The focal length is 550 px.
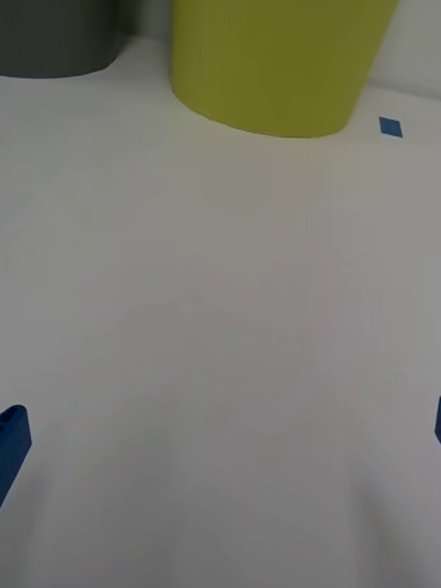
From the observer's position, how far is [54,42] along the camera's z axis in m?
0.406

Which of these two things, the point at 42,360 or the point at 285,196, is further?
the point at 285,196

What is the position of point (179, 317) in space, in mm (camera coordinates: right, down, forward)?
(-18, 10, 247)

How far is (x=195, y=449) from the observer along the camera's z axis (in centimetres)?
19.8

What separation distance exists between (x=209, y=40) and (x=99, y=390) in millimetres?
271

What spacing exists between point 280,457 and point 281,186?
19.8cm

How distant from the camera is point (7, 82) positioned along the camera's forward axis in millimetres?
407

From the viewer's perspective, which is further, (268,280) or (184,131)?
(184,131)

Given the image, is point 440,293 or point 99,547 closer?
point 99,547

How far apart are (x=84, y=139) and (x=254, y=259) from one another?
0.152 m

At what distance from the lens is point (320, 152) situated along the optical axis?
0.400 m

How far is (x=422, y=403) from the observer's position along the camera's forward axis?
231 millimetres

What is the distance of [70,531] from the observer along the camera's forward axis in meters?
0.171

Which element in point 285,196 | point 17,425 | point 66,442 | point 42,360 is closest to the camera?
point 17,425

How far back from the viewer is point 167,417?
20.6 cm

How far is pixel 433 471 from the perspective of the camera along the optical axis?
20.7 centimetres

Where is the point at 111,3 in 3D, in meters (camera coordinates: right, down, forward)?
(-0.087, -0.232, 0.425)

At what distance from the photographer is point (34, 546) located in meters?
0.166

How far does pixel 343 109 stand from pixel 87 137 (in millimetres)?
197

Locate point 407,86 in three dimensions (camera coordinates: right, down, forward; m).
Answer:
(0.190, -0.210, 0.538)

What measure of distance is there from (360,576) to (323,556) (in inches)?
0.48

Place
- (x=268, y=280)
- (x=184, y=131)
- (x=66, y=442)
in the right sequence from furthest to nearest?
(x=184, y=131), (x=268, y=280), (x=66, y=442)

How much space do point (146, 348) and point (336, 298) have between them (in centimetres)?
10.0
